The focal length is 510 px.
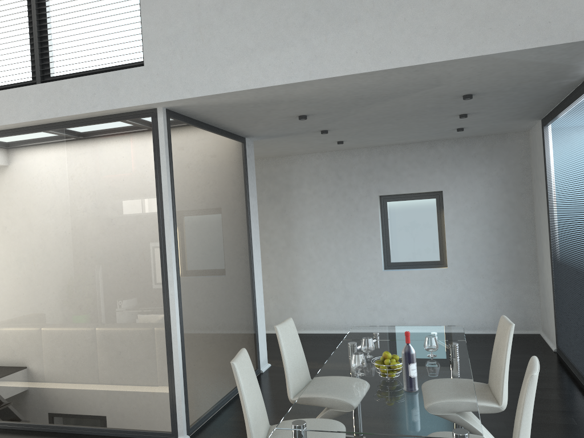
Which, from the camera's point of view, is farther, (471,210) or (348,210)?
(348,210)

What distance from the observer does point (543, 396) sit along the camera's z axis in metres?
4.54

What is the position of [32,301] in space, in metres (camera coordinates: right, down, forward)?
(-2.30, 0.74, 4.49)

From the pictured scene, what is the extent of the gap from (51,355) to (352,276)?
4265 millimetres

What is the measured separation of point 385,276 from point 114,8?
4.94m

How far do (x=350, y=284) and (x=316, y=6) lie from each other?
184 inches

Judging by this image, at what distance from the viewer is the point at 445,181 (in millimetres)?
7056

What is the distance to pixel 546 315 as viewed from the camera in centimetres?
633

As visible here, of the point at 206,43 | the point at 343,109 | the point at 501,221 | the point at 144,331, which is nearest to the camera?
the point at 206,43

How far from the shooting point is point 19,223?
14.8ft

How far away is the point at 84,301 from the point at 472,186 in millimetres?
5133

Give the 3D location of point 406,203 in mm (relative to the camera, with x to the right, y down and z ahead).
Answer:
(1686, -230, 7420)

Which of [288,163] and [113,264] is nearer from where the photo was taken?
[113,264]

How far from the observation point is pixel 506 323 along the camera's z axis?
337cm

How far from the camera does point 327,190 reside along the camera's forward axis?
754 centimetres

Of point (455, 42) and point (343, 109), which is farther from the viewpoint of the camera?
point (343, 109)

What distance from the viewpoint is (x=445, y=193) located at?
706cm

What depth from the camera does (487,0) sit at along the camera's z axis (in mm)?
3235

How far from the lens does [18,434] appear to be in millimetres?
4447

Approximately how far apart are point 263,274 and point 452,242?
2.84 m

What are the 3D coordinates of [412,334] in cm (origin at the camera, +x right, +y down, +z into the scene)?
(97, 93, 409)

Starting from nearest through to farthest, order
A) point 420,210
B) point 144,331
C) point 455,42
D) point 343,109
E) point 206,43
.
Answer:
point 455,42 < point 206,43 < point 144,331 < point 343,109 < point 420,210

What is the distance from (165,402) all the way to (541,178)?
4910 millimetres
